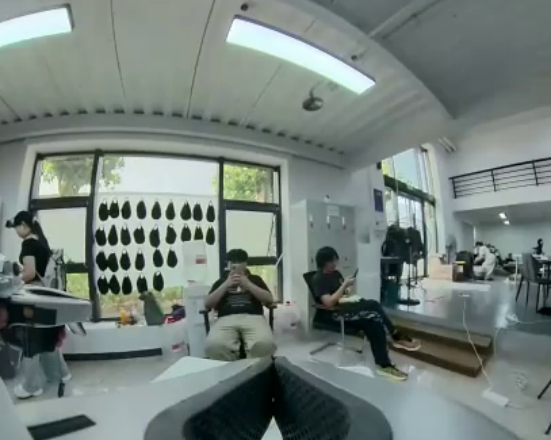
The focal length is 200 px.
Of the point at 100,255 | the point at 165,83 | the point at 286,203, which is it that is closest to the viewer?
the point at 165,83

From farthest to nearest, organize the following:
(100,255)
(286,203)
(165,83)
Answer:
(286,203)
(100,255)
(165,83)

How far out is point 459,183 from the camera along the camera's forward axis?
402.4 centimetres

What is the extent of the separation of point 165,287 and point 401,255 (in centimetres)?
407.9

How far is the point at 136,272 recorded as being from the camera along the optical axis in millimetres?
2218

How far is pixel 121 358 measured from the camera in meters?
1.662

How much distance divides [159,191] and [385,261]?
377.5 centimetres

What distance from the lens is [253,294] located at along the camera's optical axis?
1706 millimetres

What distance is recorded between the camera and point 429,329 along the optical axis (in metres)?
1.880

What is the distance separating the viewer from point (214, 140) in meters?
2.634

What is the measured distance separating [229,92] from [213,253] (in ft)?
6.478

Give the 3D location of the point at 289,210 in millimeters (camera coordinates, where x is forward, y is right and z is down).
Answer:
(2948, 194, -139)

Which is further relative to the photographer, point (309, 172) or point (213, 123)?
point (309, 172)

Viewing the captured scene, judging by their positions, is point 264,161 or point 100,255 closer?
point 100,255

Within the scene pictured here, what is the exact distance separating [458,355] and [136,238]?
3898mm

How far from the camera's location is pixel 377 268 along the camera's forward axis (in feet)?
9.714

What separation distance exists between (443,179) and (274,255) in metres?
4.654

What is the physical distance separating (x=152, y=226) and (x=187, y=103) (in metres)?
1.548

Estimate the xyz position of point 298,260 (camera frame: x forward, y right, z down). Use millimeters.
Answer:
(2623, 304, 529)

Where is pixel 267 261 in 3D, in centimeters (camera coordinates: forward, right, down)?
(304.6, -12.5, 63.5)

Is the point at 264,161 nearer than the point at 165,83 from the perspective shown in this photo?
No

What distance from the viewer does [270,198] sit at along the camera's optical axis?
10.772 ft

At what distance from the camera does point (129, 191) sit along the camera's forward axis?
2355 mm
